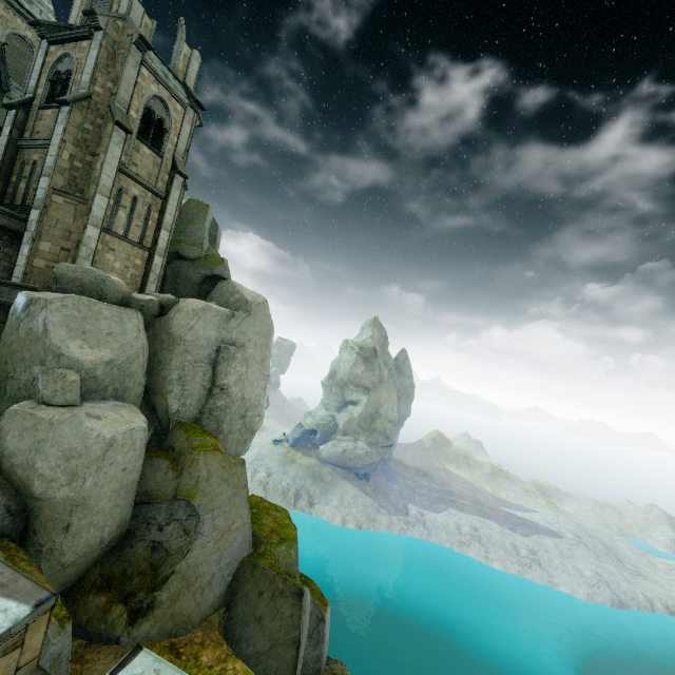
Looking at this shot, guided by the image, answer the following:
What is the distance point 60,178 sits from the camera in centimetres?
1653

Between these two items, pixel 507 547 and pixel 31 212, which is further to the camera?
pixel 507 547

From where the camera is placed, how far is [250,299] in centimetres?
2256

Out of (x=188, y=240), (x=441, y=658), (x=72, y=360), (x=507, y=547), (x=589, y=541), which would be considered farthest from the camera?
(x=589, y=541)

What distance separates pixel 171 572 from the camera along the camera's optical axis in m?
14.1

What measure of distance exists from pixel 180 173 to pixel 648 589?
70.8m

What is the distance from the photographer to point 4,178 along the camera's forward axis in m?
17.7

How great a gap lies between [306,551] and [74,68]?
47.4 m

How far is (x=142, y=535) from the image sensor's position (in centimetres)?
1459

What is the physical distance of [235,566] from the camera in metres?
16.1

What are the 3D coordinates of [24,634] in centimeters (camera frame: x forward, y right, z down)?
(407, -377, 358)

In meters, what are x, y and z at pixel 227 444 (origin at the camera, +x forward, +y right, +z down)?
(19.89, -6.50, 6.31)

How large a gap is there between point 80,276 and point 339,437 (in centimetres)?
4908

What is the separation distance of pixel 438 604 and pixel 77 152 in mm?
50796

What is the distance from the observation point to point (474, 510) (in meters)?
53.9

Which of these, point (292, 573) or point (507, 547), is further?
point (507, 547)

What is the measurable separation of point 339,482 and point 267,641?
39187mm

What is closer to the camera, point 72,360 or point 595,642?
point 72,360

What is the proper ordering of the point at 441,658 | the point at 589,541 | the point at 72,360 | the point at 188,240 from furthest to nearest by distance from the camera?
the point at 589,541
the point at 441,658
the point at 188,240
the point at 72,360

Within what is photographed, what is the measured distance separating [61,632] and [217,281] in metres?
20.0

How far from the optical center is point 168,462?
1558 centimetres

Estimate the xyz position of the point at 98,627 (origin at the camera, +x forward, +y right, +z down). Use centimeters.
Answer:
(1240, -878, 1064)

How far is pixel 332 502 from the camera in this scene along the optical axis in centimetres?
5012
